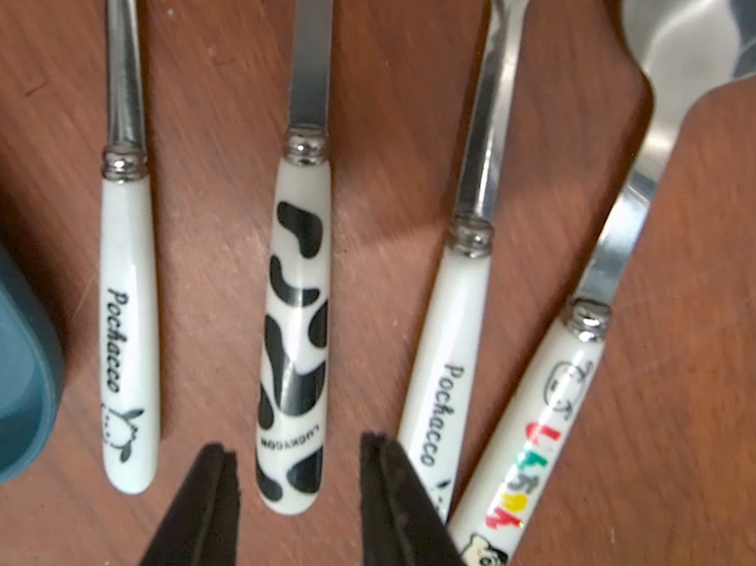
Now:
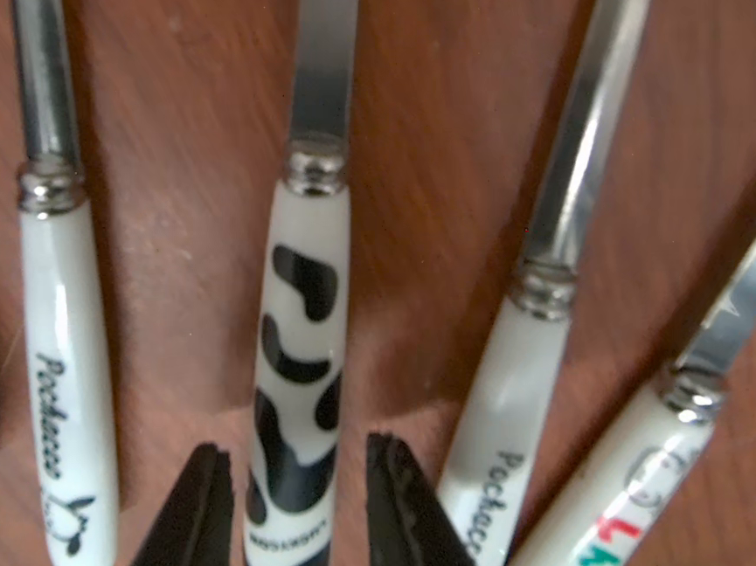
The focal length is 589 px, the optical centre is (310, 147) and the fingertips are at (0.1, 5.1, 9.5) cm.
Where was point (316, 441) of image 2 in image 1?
[310, 354]
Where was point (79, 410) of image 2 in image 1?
[136, 334]
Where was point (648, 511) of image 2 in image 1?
[562, 416]
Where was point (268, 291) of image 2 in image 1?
[274, 236]
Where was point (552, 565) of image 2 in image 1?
[498, 473]
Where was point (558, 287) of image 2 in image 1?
[480, 233]
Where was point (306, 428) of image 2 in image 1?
[302, 342]
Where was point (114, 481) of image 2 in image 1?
[158, 399]
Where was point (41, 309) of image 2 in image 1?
[113, 252]
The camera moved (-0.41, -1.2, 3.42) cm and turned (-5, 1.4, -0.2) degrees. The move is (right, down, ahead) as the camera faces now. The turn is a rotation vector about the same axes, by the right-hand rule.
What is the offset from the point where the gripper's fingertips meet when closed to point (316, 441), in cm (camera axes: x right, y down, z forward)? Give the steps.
In image 1: (310, 354)
Lens distortion: small
Corrected for the turn = (310, 354) rotated by (5, -1.4, 0.2) degrees = (295, 298)
Shift in y = 298 - 441 = -143 px
Pixels from centre = 298 - 147 = 151 px
Depth = (focal length * move down - pixels from centre * move ahead) / shift = (589 * (-1.2) - 151 * 3.42) / (-143) = (-706.8 - 516.42) / (-143) = -1223.22 / (-143) = 8.6 cm
Right of the camera: about 0.1 cm
Down from the camera: about 4.0 cm
Offset = (right, down, depth) - fingertips = (0.1, 4.0, 8.6) - (0.1, 5.1, 9.5) = (0.0, -1.1, -0.9) cm
Between the fingers? maybe
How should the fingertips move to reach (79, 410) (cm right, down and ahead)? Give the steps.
In image 1: (136, 334)
Lens distortion: small
Corrected for the turn = (136, 334) rotated by (5, -1.4, 0.2) degrees = (124, 279)
Shift in y = 279 - 410 = -131 px
Pixels from centre = 279 - 147 = 132 px
Depth = (focal length * move down - pixels from centre * move ahead) / shift = (589 * (-1.2) - 132 * 3.42) / (-131) = (-706.8 - 451.44) / (-131) = -1158.24 / (-131) = 8.8 cm
Right of the camera: about -3.5 cm
Down from the camera: about 3.7 cm
Offset = (right, down, depth) - fingertips = (-3.5, 3.7, 8.8) - (0.1, 5.1, 9.5) = (-3.6, -1.4, -0.7) cm
Between the fingers? maybe
